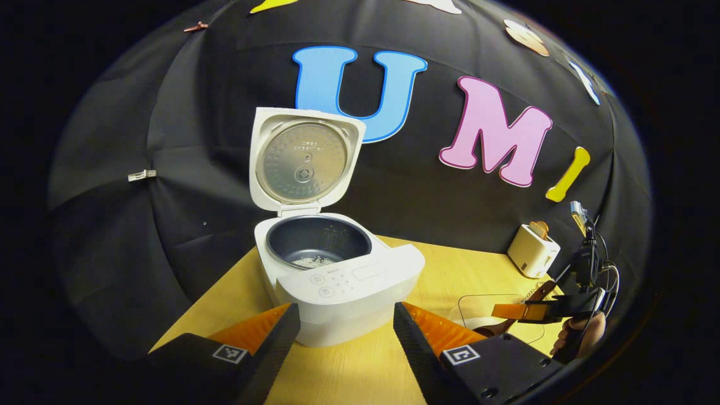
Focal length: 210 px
### Looking at this photo, what's the depth of the spot at (x=421, y=195)? Use cm. Leave out the unit.
57.9

### Find the distance between the spot at (x=282, y=232) and the camera. Use cm. Leave out the unit.
40.1

### The spot at (x=255, y=144) — depth? Use cm. Leave out the unit.
31.9

